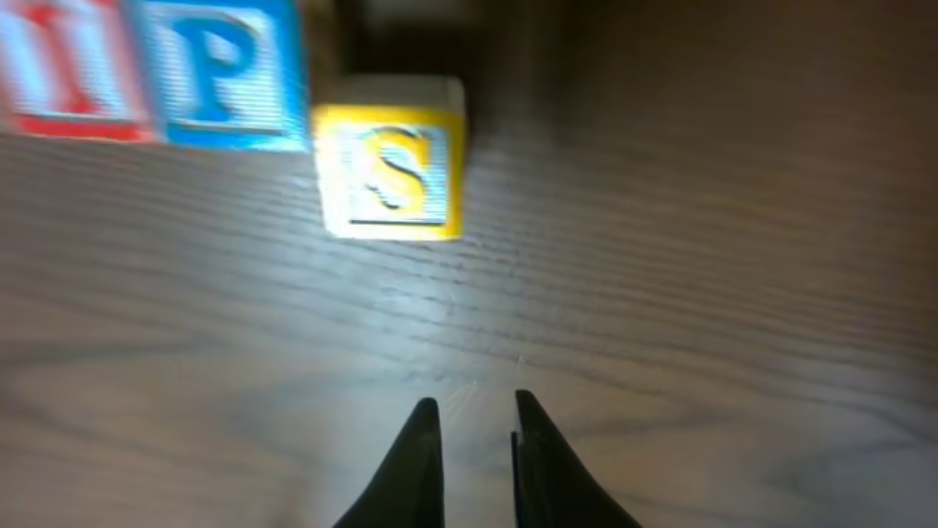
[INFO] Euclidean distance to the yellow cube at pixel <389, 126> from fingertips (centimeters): 6.3
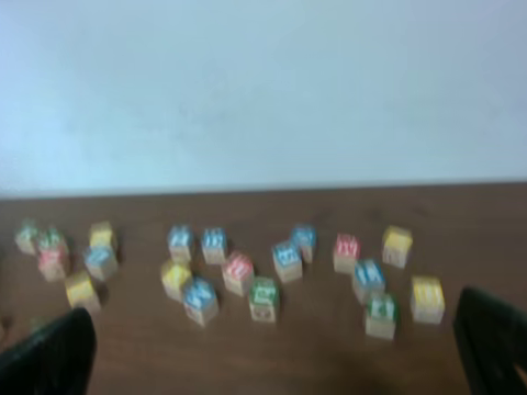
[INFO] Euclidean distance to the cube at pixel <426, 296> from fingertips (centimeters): 36.2
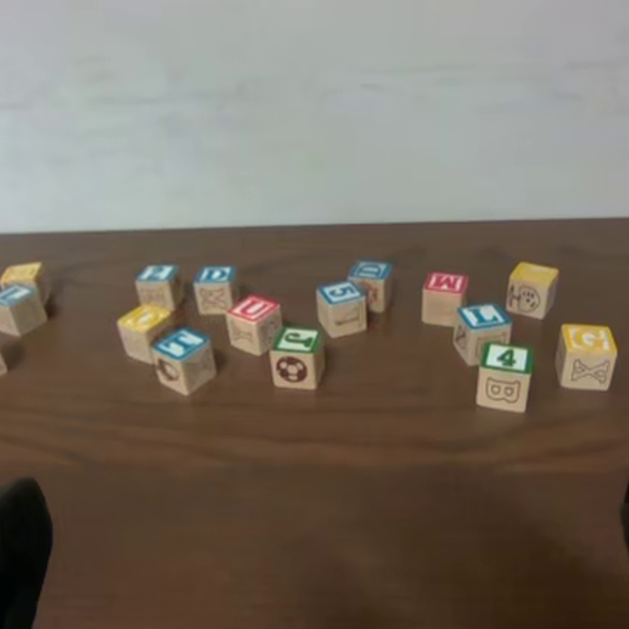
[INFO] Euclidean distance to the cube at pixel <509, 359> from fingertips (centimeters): 27.6
